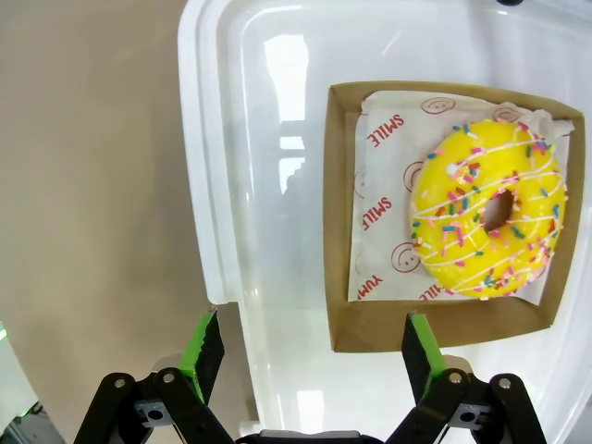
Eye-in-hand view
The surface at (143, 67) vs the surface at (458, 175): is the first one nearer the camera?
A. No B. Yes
A
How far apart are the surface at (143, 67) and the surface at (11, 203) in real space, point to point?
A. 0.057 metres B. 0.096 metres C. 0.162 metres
C
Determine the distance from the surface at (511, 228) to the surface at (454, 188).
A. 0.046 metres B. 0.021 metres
A
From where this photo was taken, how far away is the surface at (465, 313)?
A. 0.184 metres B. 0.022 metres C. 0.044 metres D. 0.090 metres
A
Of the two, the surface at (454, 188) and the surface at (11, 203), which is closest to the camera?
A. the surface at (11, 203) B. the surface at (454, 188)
B
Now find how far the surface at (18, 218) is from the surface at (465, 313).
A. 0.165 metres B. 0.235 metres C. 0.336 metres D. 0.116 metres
C
